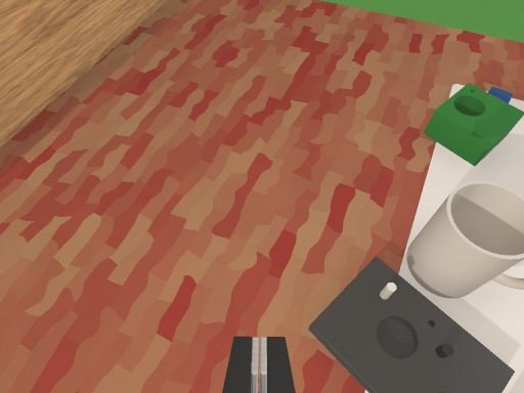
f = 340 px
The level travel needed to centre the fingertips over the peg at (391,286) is 137 mm.
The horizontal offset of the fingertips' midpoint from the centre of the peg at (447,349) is 153 mm.
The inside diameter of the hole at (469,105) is 37 mm.
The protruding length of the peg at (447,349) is 13 mm.
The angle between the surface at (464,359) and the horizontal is 0°.
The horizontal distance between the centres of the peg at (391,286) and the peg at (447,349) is 63 mm.
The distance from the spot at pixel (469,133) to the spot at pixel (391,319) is 244 mm.
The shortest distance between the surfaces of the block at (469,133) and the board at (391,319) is 196 mm.
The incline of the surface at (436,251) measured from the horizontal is 90°.
